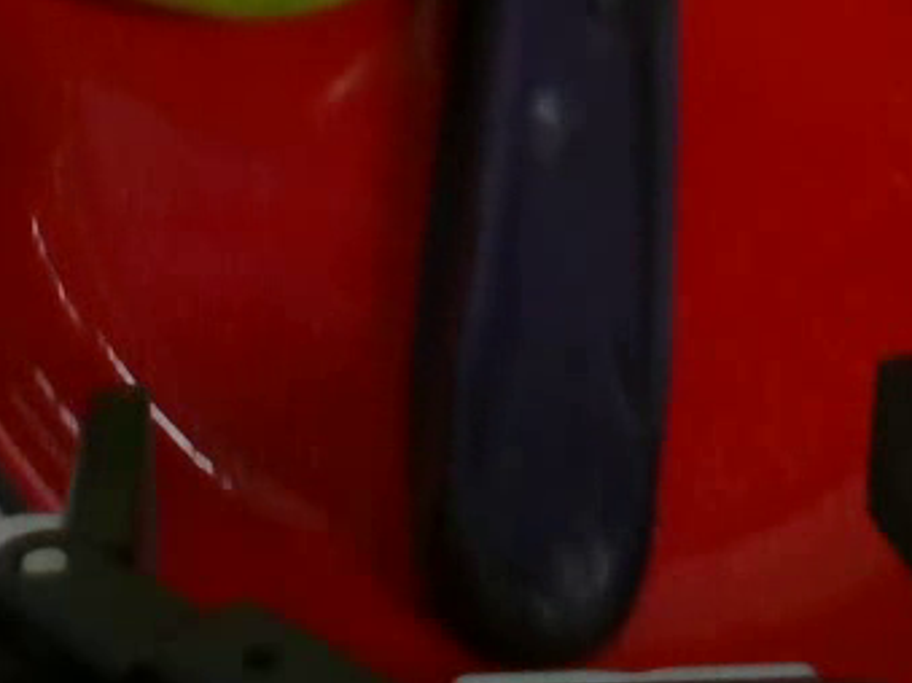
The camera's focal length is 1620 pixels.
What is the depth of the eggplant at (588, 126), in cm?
24.3
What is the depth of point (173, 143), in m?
0.279
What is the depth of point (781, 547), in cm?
26.6
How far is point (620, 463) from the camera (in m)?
0.232
